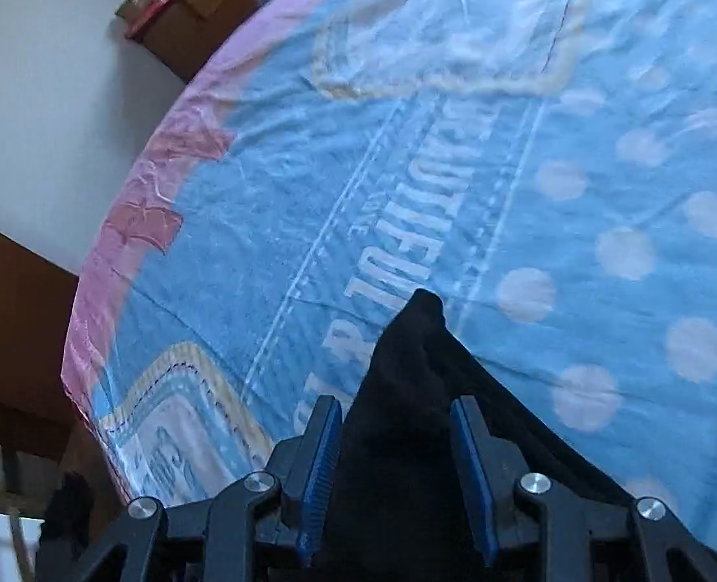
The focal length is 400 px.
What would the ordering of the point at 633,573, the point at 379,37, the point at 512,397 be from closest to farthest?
the point at 633,573
the point at 512,397
the point at 379,37

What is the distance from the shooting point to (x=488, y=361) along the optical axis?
181mm

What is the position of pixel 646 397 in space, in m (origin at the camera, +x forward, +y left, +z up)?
(0.131, -0.121, -0.045)

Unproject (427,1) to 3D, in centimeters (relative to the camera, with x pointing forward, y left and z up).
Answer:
(35.6, -6.9, 32.7)

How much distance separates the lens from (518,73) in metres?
0.25

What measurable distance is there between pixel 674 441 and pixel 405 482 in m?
0.12

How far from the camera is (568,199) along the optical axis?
7.51 inches

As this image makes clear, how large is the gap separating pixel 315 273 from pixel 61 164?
79.51 inches

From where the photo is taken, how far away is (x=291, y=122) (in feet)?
1.23

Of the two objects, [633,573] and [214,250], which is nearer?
[633,573]

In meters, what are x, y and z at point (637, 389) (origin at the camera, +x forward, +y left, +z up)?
(0.135, -0.118, -0.042)

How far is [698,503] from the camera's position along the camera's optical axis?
0.10 meters

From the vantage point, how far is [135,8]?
54.49 inches

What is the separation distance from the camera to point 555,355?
16.4cm

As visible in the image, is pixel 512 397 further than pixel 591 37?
No

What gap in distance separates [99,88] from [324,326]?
2.12 metres

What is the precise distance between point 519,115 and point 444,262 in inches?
4.68

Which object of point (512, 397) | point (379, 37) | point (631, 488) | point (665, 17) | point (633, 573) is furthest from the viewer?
point (379, 37)

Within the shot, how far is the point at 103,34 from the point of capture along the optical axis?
1.42 metres

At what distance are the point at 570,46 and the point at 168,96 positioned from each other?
218.1 centimetres

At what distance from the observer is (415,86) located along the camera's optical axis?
29.8cm

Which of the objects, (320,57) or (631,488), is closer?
(631,488)

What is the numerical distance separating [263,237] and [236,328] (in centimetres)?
7.8
